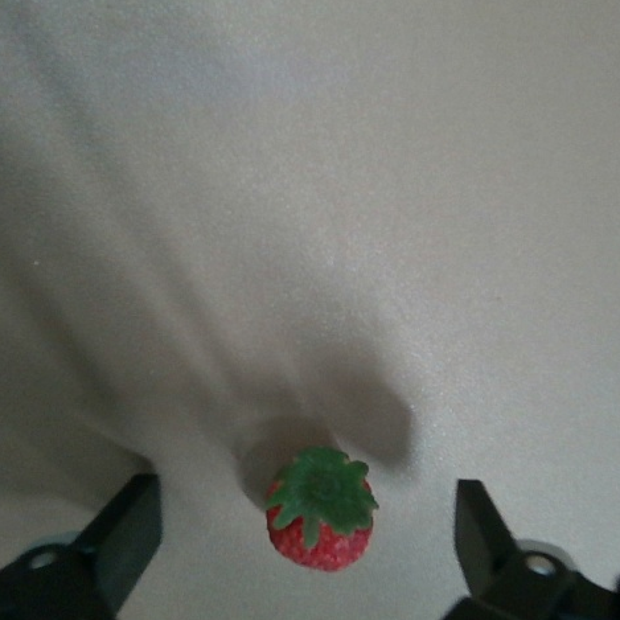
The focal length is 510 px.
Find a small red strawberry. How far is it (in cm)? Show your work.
Pixel: (320, 504)
Edge pixels: (306, 566), (334, 449)
Apparent size = √((334 − 306)² + (566 − 449)²) = 120 px
Physical size ≈ 3.1 cm
Depth = focal length × physical size ÷ apparent size = 510 × 3.1 ÷ 120 = 13.2 cm
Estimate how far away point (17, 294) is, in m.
0.127
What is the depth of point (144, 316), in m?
0.135
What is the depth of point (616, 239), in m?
0.165
